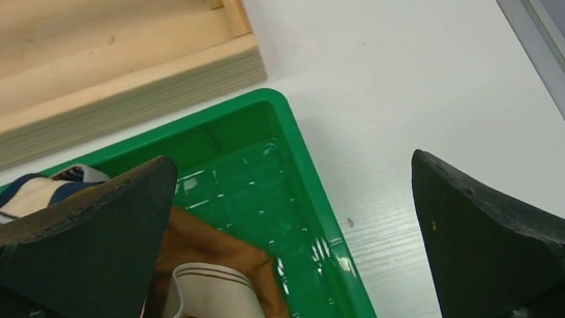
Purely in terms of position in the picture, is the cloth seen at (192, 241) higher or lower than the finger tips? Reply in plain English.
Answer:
In the picture, the cloth seen at (192, 241) appears lower than the finger tips.
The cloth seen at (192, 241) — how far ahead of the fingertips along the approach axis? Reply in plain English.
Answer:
0.036 m more.
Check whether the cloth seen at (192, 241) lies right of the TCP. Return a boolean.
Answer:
false
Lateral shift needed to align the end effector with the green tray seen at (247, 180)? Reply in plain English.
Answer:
Estimate: 0.042 m left.
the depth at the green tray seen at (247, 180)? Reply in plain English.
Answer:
Its depth is about 0.331 m.
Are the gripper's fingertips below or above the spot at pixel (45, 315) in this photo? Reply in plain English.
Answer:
In the photo, the gripper's fingertips are above the spot at pixel (45, 315).
